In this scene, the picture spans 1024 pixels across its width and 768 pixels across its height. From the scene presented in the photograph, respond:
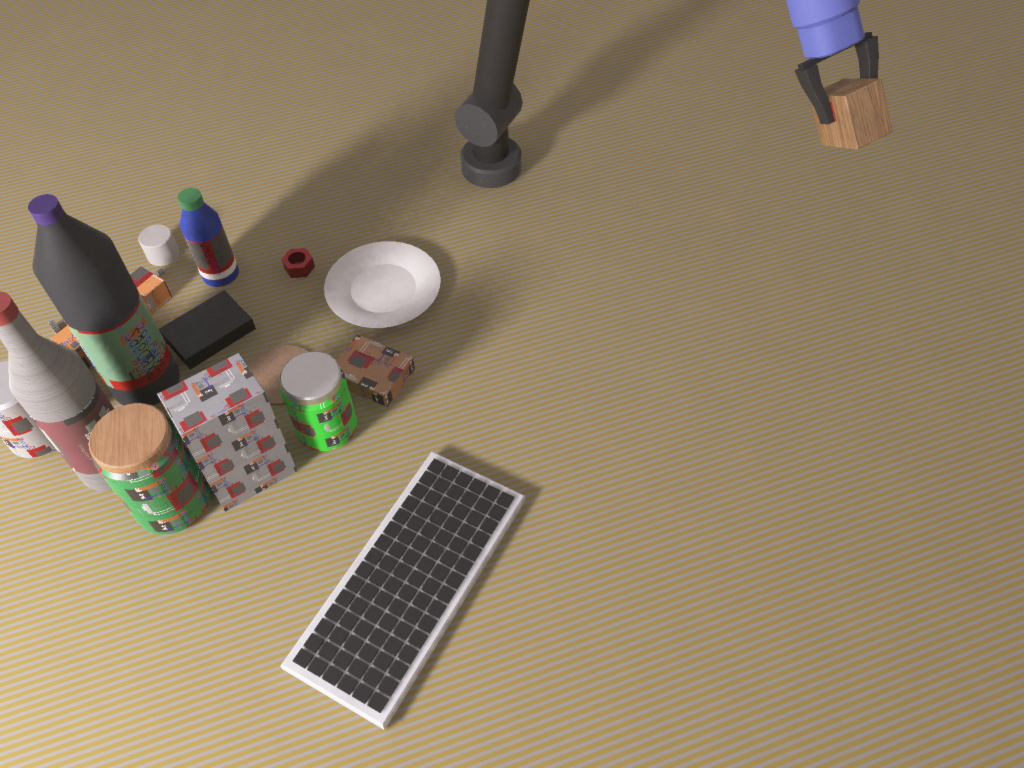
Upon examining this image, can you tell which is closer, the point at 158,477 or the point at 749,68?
the point at 158,477

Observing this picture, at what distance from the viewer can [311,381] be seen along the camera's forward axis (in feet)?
3.447

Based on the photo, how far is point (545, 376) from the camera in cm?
118.9

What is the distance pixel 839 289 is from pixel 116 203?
1.079 m

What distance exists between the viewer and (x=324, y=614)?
3.246 feet

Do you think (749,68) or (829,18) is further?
(749,68)

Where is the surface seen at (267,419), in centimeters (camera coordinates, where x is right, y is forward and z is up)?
(-27.1, 101.0, -3.9)

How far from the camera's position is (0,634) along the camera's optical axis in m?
0.997

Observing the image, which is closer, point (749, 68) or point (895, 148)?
point (895, 148)

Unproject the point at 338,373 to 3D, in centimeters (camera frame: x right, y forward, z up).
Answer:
(-20.1, 105.7, 1.2)

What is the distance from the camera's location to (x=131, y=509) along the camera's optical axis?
1017mm

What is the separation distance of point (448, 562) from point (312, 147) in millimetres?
773

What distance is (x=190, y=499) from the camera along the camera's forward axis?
40.86 inches

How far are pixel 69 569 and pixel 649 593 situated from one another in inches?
25.94

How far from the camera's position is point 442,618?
0.984m

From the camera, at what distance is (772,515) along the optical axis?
106.5cm

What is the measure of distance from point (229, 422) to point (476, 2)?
3.513ft
